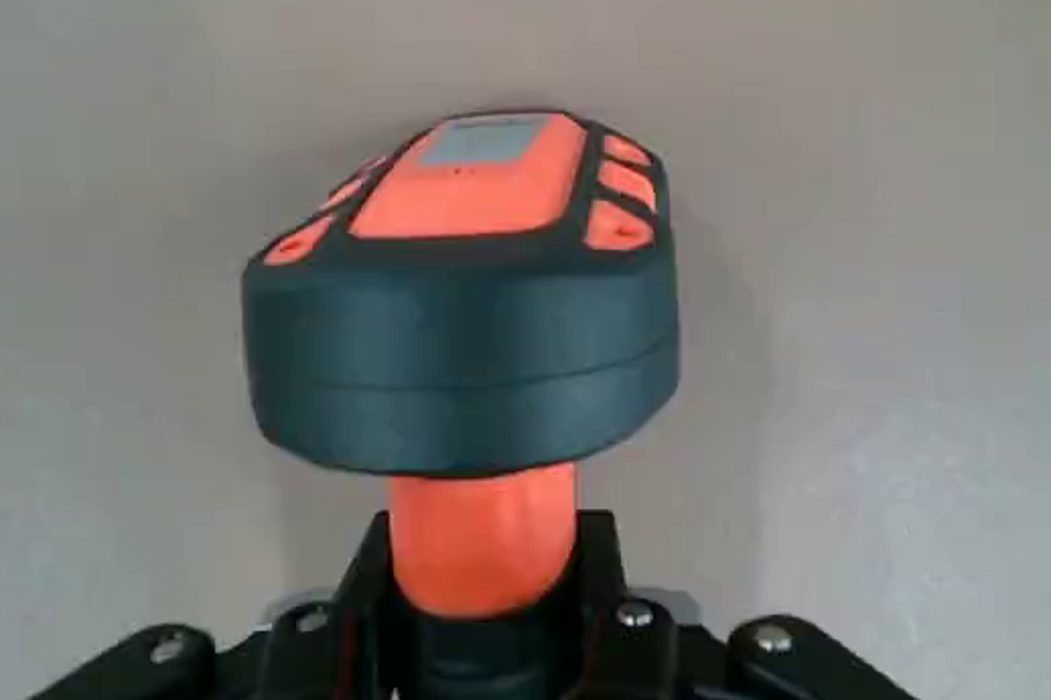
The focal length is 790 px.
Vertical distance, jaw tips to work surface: 3.2 centimetres.
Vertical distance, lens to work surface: 18.8 centimetres.
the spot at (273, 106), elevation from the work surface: 0.0 centimetres.
